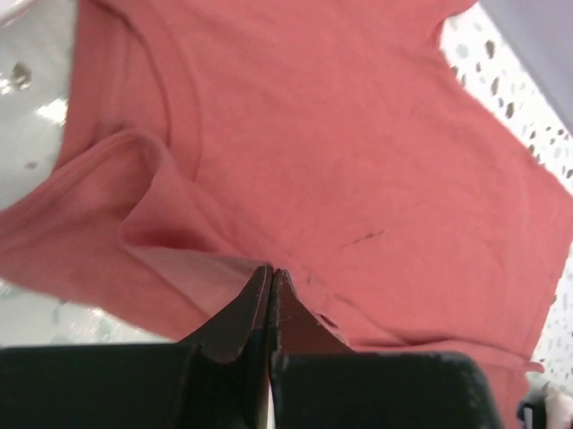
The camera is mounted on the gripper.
how about the surface at [421, 273], is it farther than 20 cm from the camera
Yep
distance from camera to the surface at [387, 299]? Tell me briefly.
Maybe 35 cm.
Say the depth of the surface at [17, 140]. Tell me briefly.
Roughly 19 cm from the viewpoint.
Give the depth of the surface at [88, 333] relative to the camera. Tell me briefly.
22 cm or so.
Depth to the surface at [101, 222], please. Answer in a sentence.
The camera is 22 cm from the surface at [101, 222].
How far away does the surface at [485, 123] sit from the point where this was shot? Tell me briefly.
Approximately 38 cm.
The surface at [209, 342] is how far from the camera? Tell me briefly.
7 cm or so.
